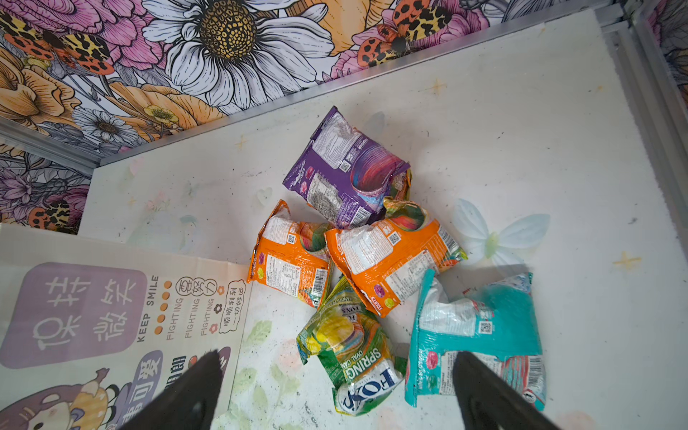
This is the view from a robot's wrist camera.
From the camera's view, which side of the purple packet at (x=345, y=172) faces away from the teal packet at (x=486, y=323), right or left, so a sideways reach there won't hit the teal packet at (x=486, y=323)?
Left.
Putting the teal packet at (x=486, y=323) into the spot the purple packet at (x=345, y=172) currently occupies means moving it which way in the image, right or left?
Left.
